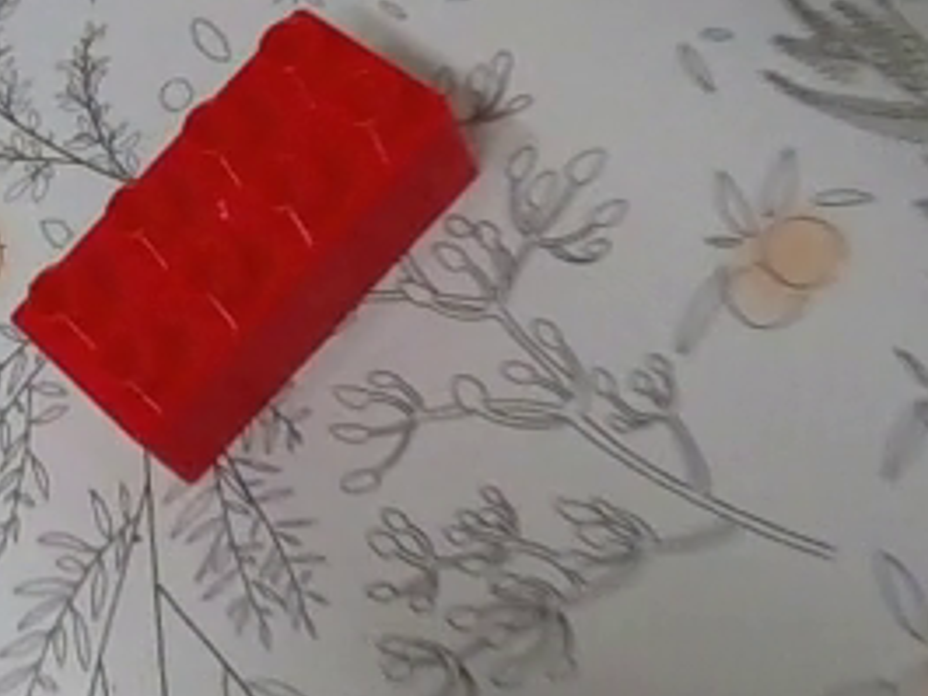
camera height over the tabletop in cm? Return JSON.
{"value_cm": 17.5}
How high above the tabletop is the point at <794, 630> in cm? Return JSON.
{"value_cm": 0.0}
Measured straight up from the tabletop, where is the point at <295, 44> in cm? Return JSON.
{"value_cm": 2.1}
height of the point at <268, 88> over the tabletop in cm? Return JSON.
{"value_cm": 2.1}
